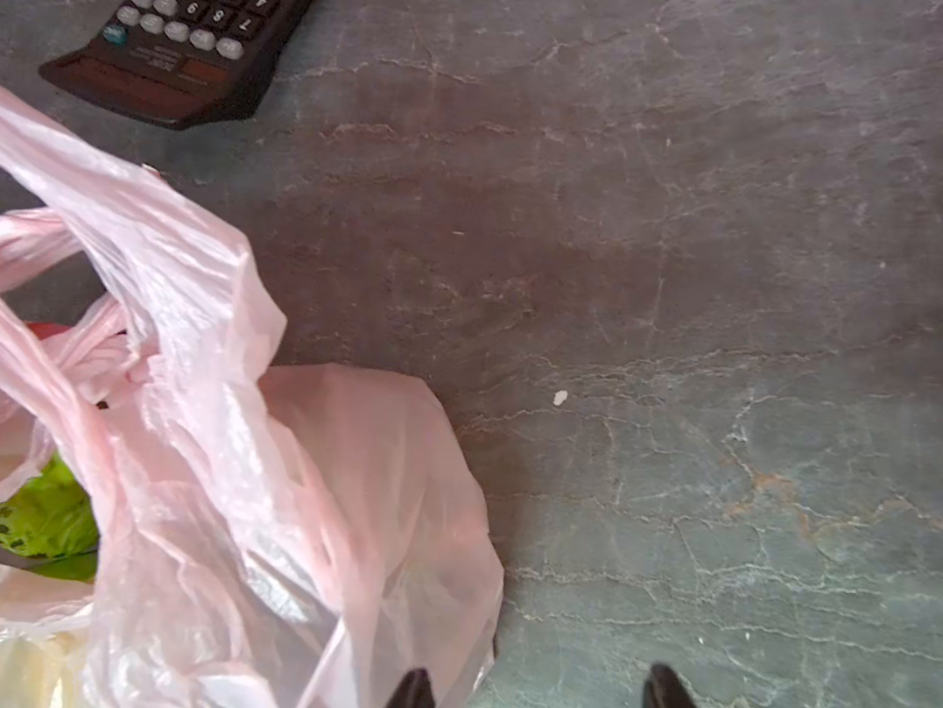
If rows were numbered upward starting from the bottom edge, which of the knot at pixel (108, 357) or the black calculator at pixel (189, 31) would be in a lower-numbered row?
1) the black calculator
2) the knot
2

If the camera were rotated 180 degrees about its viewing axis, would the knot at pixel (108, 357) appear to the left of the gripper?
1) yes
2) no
2

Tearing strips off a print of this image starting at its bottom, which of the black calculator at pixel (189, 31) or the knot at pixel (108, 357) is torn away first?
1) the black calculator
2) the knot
2

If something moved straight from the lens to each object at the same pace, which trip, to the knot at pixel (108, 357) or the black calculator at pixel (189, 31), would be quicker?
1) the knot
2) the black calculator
1

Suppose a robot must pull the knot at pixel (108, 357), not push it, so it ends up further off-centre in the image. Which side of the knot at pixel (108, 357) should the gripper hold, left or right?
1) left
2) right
1

